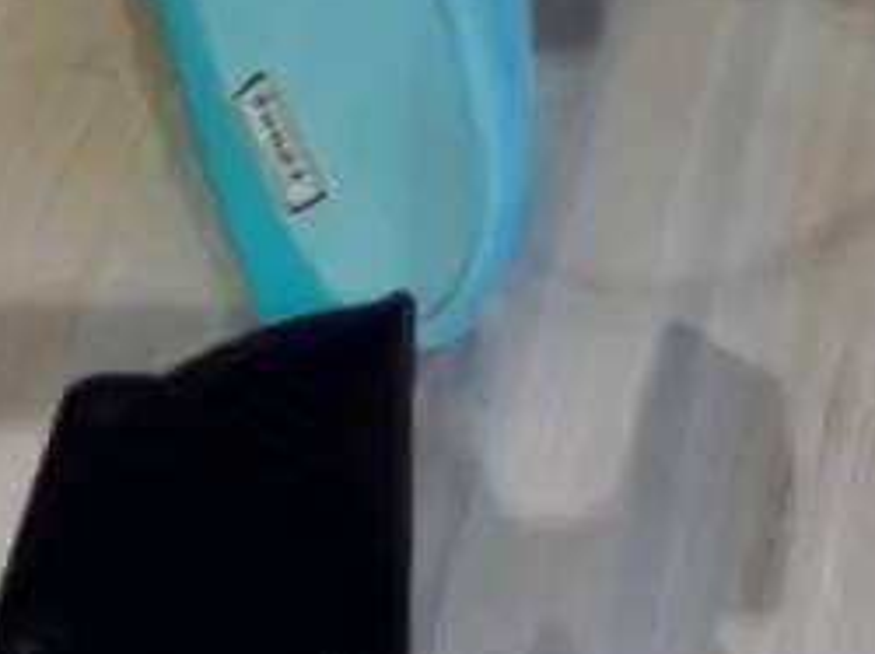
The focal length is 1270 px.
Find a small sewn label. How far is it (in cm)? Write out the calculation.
Position in the image: (292, 169)
Edge pixels: (246, 82), (311, 206)
Apparent span = sqrt((311 - 246)^2 + (206 - 82)^2) = 140 px
Physical span ≈ 3.2 cm
Distance from the camera = focal length * physical span / apparent span = 1270 * 3.2 / 140 = 29.0 cm
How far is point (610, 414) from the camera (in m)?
0.344
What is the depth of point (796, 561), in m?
0.347
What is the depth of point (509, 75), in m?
0.263
